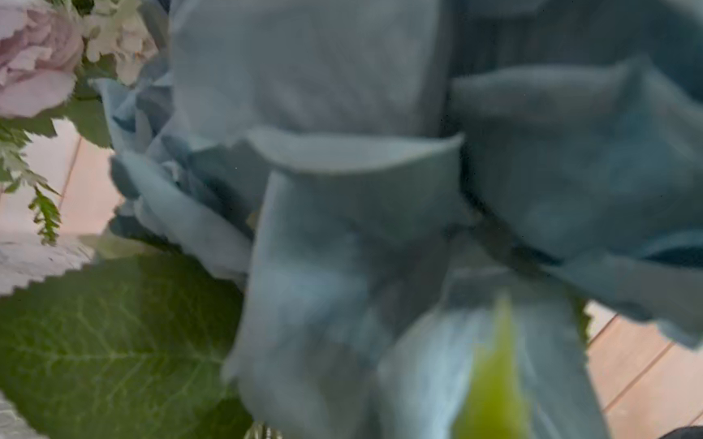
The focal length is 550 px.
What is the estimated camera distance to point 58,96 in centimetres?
21.5

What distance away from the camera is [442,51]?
0.214ft

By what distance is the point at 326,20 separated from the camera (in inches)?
2.58

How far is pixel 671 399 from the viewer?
656 mm
